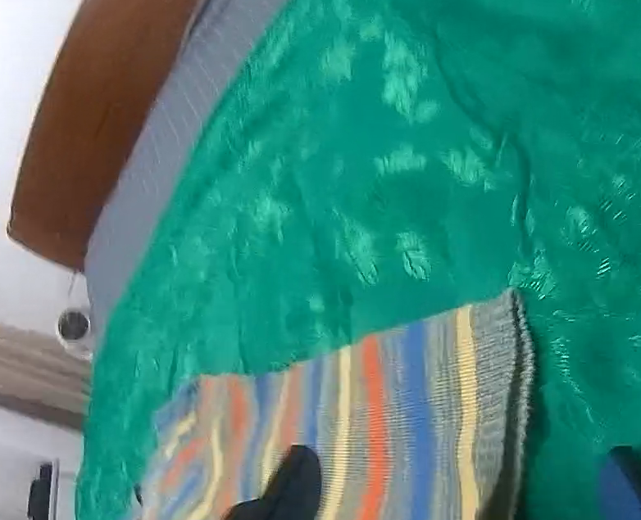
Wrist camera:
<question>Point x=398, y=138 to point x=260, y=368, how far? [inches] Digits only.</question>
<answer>6.8</answer>
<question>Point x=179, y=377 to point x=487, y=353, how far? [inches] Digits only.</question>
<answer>17.2</answer>
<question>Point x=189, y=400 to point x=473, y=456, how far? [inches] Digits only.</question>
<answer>13.2</answer>
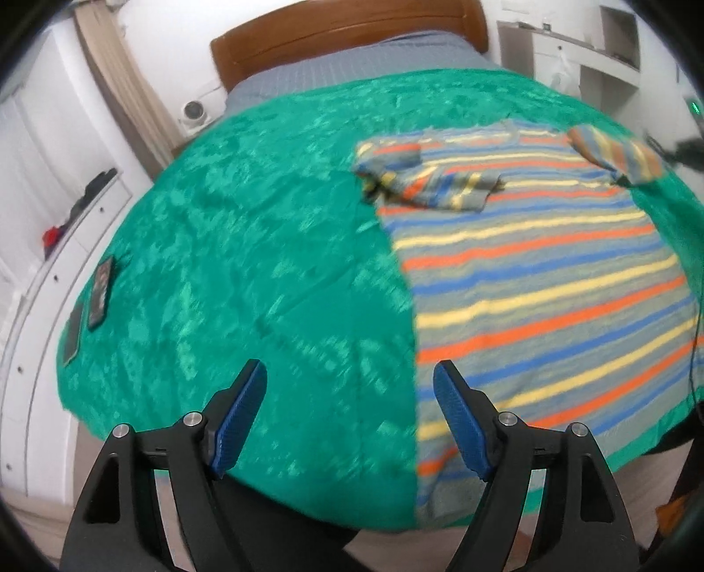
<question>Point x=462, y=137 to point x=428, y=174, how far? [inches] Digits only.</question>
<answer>6.1</answer>
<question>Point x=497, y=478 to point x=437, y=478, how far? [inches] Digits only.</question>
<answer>4.7</answer>
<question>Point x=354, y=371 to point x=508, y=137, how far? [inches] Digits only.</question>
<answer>17.0</answer>
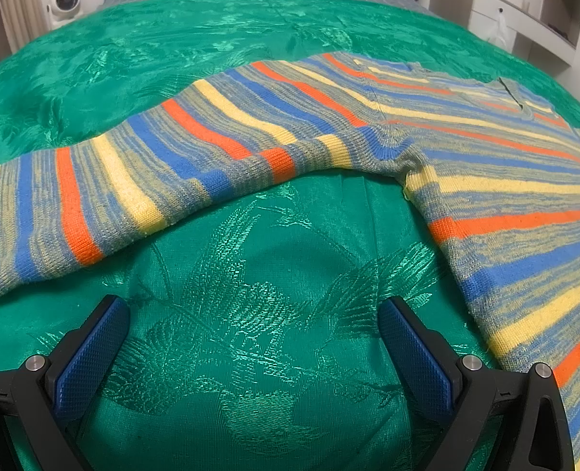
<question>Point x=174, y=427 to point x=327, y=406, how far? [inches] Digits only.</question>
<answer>2.0</answer>
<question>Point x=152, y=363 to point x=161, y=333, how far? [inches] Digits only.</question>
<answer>0.4</answer>
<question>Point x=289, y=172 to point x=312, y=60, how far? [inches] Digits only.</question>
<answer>6.2</answer>
